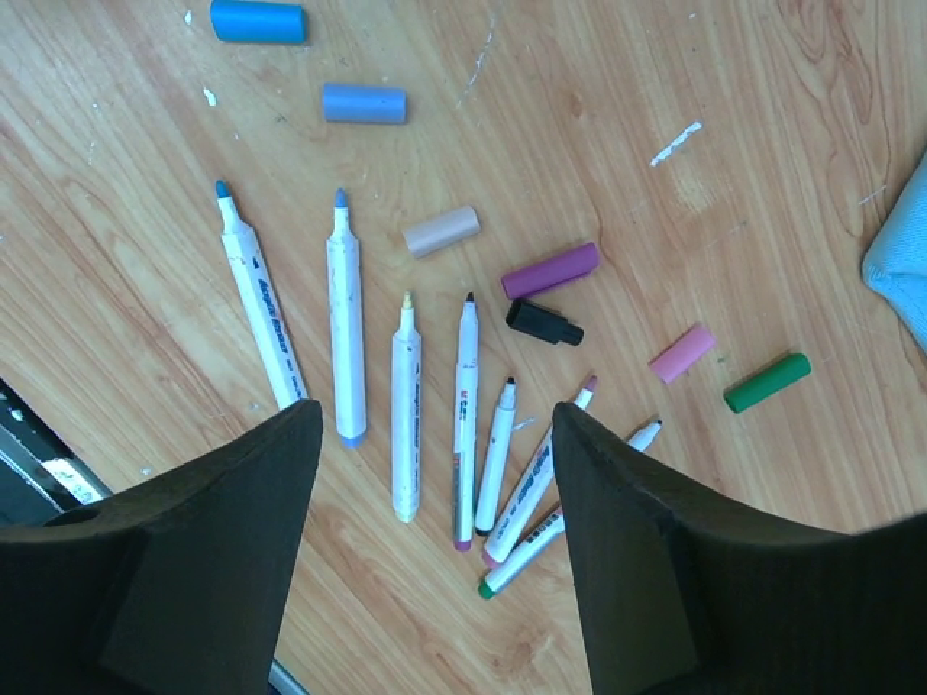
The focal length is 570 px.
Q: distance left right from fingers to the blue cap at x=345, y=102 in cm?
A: 3.5 cm to the left
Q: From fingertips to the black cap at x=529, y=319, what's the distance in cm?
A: 10.5 cm
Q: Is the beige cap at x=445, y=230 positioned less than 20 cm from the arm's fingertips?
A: Yep
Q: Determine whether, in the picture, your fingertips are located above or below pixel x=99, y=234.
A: Below
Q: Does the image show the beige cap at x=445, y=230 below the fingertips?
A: Nope
